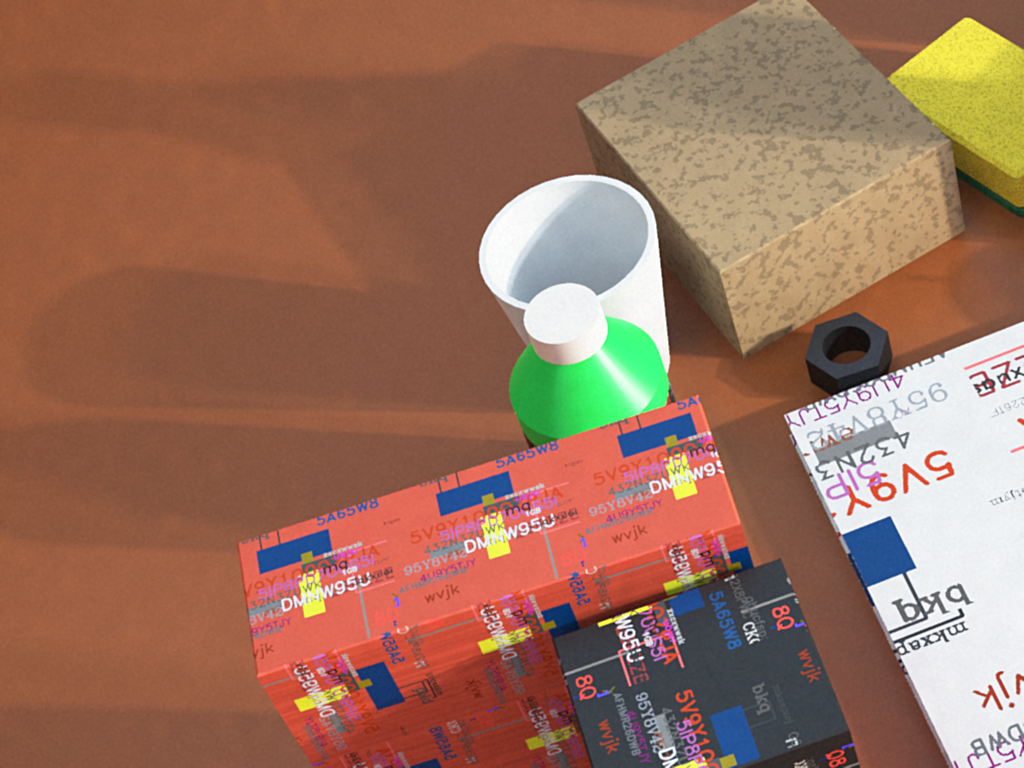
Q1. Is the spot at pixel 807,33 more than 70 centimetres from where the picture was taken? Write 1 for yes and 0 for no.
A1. 1

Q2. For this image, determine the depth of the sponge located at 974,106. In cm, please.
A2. 106.8

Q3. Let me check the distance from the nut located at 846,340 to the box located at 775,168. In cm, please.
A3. 8.1

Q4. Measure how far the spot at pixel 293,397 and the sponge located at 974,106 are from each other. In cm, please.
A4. 33.7

